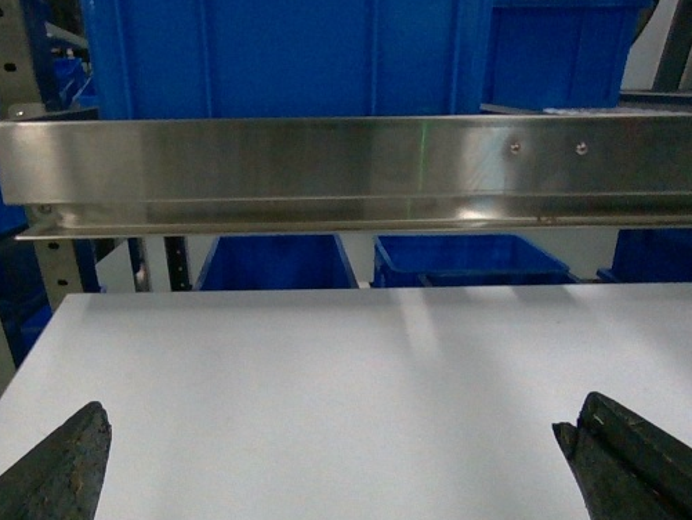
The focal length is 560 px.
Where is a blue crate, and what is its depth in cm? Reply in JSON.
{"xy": [198, 33], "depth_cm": 43.8}
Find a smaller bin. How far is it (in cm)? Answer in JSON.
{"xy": [667, 255], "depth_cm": 97.8}
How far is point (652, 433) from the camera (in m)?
0.085
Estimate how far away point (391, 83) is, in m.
0.464
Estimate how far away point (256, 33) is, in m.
0.441
